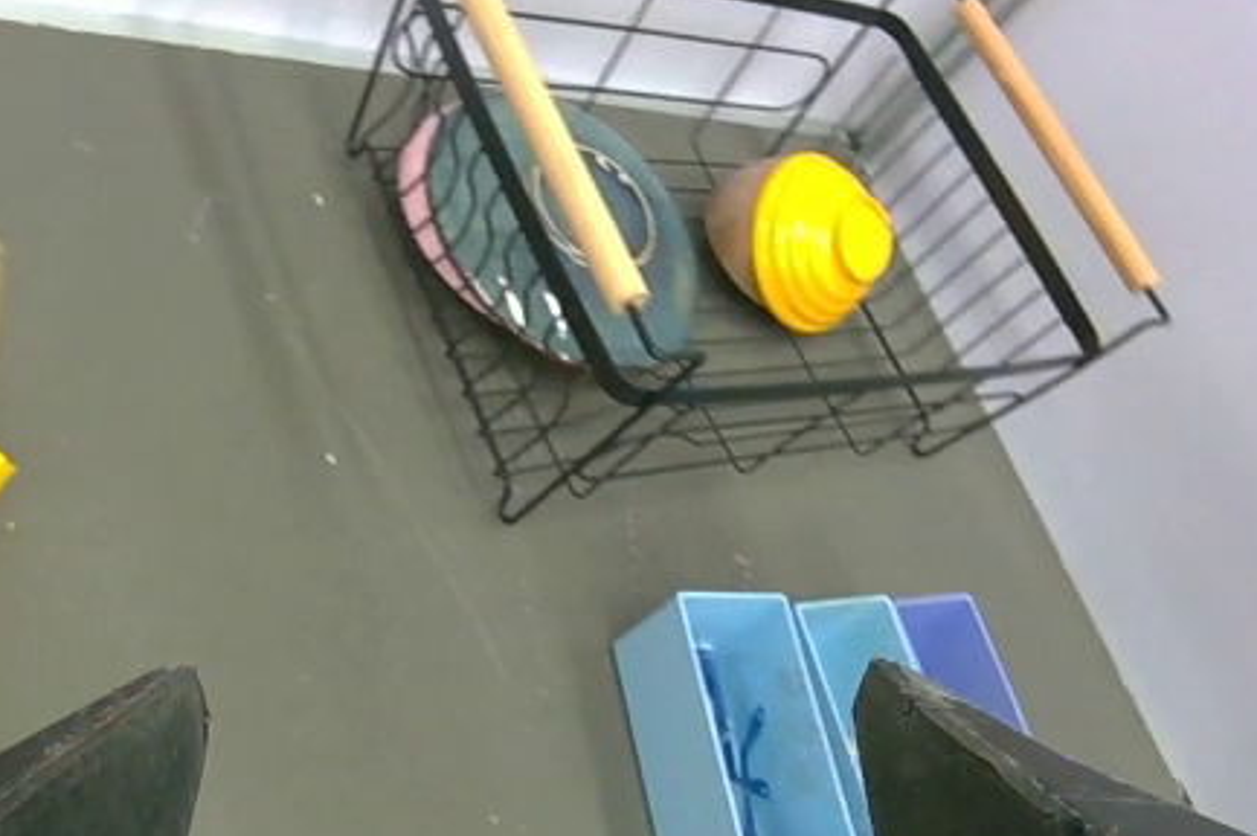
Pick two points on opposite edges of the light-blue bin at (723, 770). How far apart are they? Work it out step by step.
Physical size ≈ 9.8 cm
Edges: (646, 794), (824, 741)
Size in the image = sqrt((824 - 646)^2 + (794 - 741)^2) = 186 px
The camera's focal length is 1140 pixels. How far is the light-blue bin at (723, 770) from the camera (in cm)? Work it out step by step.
Depth = focal length * physical size / size in the image = 1140 * 9.8 / 186 = 60.1 cm
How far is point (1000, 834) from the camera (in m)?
0.102
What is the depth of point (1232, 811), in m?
0.858
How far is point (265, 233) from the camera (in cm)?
66.7
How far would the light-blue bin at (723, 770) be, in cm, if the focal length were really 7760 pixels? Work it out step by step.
Depth = focal length * physical size / size in the image = 7760 * 9.8 / 186 = 408.9 cm
